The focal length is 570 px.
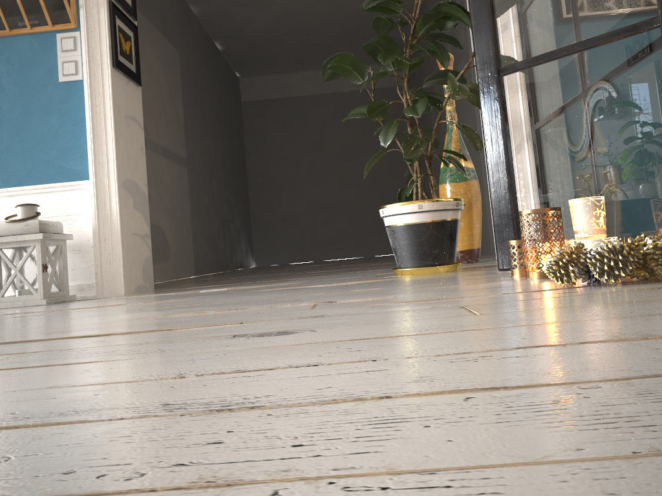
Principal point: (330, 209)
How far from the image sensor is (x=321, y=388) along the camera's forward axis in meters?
0.52

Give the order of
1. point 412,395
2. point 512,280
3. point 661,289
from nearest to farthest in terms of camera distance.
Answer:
point 412,395 < point 661,289 < point 512,280

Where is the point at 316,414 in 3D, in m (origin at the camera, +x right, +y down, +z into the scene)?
(-0.01, 0.16, 0.44)

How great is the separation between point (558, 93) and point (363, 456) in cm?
163

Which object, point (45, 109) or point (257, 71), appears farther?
point (257, 71)

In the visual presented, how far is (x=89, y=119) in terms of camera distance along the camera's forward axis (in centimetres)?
290

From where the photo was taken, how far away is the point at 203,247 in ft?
19.9

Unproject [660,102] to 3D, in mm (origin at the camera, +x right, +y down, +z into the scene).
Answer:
(882, -286, 1532)

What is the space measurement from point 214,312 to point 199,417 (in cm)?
99

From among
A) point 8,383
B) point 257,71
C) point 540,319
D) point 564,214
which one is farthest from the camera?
point 257,71

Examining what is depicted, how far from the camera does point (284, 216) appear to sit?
29.2 ft

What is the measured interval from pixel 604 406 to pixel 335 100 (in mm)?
8813

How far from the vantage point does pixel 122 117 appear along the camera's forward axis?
304 centimetres

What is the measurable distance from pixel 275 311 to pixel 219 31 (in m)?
6.50

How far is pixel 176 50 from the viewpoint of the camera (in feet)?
18.8

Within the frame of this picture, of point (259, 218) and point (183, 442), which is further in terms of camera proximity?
point (259, 218)

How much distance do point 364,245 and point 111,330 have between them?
7741 mm

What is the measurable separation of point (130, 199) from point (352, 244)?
598 cm

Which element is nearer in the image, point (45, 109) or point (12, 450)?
point (12, 450)

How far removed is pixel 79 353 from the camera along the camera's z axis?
35.0 inches

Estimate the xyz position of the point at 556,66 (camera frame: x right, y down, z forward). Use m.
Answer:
(0.69, -0.43, 1.74)

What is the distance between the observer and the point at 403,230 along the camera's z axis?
2.31 meters

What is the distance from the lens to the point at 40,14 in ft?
9.85
